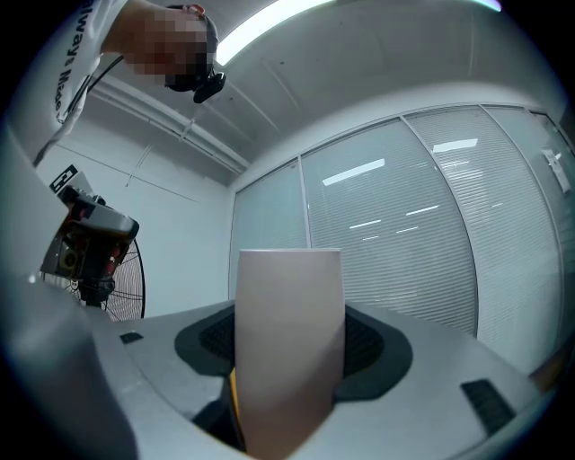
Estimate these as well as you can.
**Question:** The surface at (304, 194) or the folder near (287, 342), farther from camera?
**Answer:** surface at (304, 194)

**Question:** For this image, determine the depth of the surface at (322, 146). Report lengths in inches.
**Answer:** 49.0

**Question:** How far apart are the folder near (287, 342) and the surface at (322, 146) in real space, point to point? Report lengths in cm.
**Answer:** 153.2

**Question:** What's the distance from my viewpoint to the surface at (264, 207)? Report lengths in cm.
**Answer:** 149.3

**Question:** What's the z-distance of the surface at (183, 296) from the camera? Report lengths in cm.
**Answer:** 119.3

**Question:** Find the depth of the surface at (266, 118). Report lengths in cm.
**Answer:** 146.0

